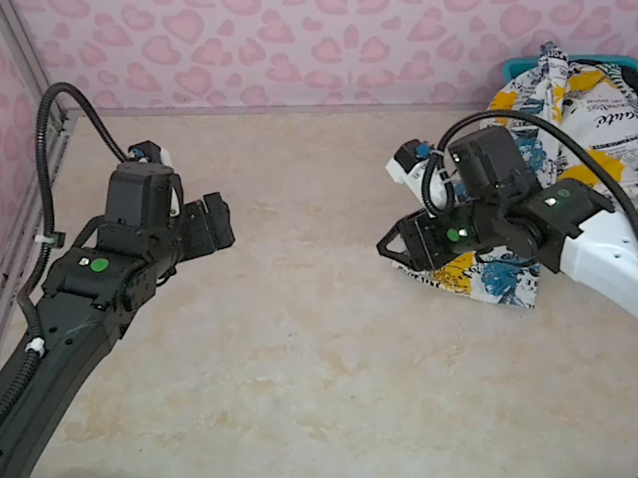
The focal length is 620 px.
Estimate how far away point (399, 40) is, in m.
1.14
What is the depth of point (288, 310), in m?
0.96
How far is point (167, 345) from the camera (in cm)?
92.9
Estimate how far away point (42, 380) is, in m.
0.47
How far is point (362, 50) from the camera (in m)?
1.16
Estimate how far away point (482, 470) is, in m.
0.81
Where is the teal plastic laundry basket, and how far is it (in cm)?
(511, 69), 115.6 cm
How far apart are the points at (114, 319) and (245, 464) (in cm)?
40.4
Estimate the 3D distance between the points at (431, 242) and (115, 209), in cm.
34.4
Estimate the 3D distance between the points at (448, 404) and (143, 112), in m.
0.80
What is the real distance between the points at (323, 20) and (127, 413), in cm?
71.2
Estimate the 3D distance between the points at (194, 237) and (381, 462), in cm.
39.5
